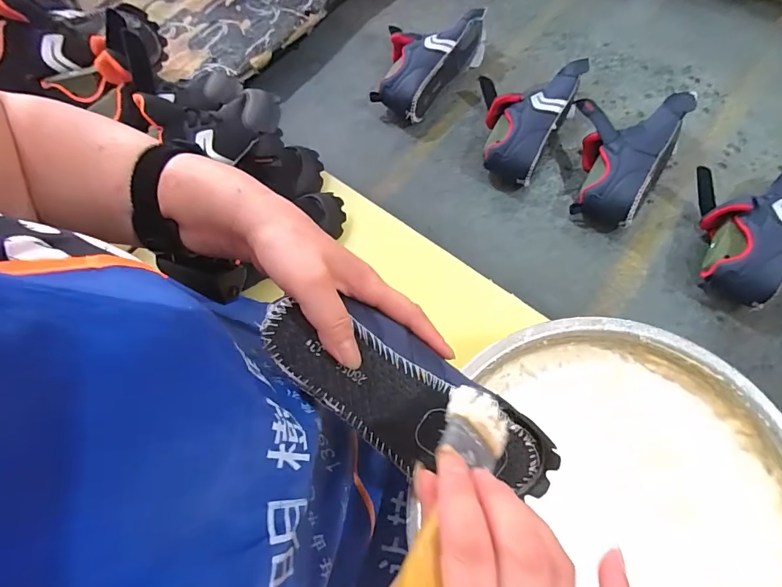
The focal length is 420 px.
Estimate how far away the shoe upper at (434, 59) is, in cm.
68.1
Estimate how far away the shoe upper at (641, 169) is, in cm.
59.9
